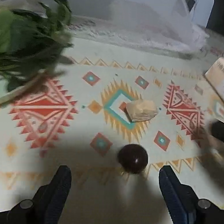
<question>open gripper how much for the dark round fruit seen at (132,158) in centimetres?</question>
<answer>3.0</answer>
